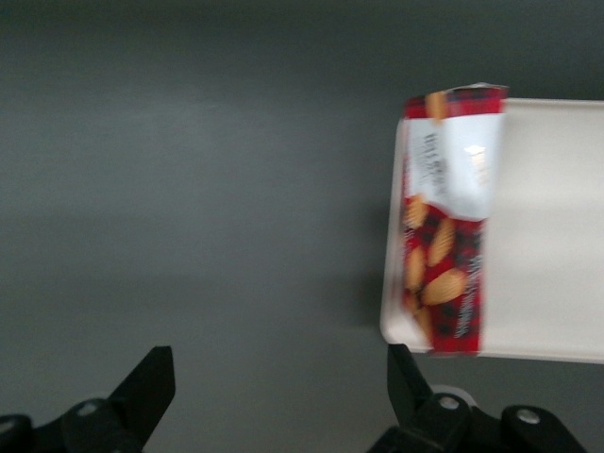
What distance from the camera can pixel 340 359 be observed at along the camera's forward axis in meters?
0.417

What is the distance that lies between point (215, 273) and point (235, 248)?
3.7cm

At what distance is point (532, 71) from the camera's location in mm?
346

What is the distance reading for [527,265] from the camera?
38.1 centimetres

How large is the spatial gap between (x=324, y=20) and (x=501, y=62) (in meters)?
0.174

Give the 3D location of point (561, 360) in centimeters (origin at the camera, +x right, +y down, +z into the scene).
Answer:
(28.4, 14.2, 40.3)

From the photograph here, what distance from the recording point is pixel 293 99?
36.2 centimetres

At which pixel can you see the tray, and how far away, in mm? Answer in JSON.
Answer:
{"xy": [552, 274], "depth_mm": 382}

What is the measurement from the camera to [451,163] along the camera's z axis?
242 mm

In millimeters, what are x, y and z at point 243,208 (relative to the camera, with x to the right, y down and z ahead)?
(-64, -25, 387)

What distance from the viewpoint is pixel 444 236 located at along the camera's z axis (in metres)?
0.266

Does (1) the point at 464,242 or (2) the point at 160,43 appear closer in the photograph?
(1) the point at 464,242

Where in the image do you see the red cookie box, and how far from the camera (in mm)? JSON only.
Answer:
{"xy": [443, 265], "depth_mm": 271}

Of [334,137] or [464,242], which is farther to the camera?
[334,137]

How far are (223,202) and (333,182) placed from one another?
118mm

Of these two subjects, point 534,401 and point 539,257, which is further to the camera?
point 534,401

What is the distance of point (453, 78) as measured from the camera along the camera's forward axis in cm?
35.1

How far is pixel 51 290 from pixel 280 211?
0.282 metres

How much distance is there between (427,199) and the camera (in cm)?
27.7
